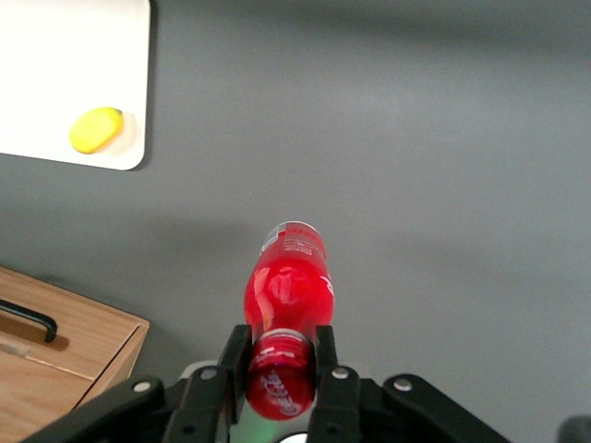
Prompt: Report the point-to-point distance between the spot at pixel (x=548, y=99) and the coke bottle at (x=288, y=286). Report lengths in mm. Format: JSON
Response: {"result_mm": 599}

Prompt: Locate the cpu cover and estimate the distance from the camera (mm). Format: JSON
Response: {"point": null, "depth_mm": null}

